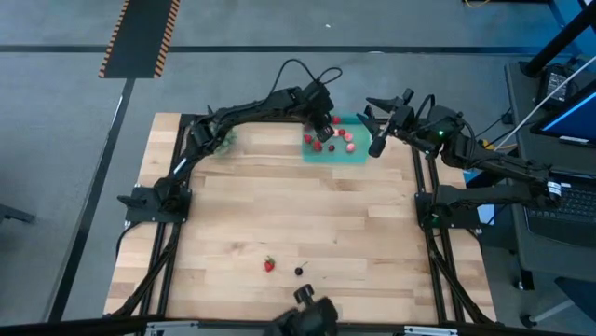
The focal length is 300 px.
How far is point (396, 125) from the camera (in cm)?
66.3
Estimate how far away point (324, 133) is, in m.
0.949
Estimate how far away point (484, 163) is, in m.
0.687
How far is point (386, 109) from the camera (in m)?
0.769
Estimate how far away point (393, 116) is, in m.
0.672
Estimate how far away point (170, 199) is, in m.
0.926
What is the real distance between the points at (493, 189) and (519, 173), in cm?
15.7
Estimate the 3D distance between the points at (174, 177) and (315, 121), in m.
0.467
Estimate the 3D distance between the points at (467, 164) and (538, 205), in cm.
21.0
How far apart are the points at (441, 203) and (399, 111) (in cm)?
39.2
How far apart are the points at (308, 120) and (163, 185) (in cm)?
49.5
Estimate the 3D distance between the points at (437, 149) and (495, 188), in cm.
25.4
